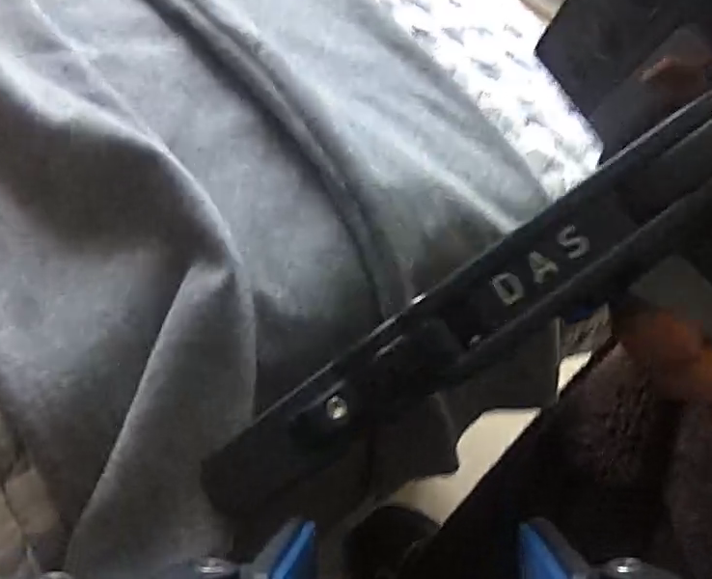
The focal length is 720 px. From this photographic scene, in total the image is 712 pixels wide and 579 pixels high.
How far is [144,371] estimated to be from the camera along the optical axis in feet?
0.579

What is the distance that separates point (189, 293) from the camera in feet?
0.593

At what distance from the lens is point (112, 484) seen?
6.32 inches

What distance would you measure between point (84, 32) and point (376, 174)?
12.2 centimetres

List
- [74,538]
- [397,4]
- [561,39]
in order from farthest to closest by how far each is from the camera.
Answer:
1. [397,4]
2. [561,39]
3. [74,538]

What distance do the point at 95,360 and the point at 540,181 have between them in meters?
0.229

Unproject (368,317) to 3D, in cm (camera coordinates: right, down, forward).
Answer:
(0.4, 0.9, 23.4)

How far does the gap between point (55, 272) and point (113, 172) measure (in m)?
0.031

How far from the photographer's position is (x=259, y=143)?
0.246 m

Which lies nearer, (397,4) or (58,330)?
(58,330)

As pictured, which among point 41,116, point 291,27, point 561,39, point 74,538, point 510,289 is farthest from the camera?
point 291,27

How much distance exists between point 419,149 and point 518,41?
188mm

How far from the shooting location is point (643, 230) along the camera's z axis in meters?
0.131

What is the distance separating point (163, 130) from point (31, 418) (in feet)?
0.358

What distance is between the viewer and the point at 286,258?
221mm

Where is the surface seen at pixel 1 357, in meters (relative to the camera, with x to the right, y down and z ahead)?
(-0.085, 0.014, 0.157)

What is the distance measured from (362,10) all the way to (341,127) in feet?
0.397

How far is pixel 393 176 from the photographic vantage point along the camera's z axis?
25.2cm

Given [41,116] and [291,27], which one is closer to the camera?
[41,116]

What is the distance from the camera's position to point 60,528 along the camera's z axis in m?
0.163

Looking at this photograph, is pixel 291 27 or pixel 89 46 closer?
pixel 89 46

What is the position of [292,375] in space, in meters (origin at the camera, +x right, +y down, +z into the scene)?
(-0.019, 0.025, 0.210)

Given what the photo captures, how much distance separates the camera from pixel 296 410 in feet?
0.490
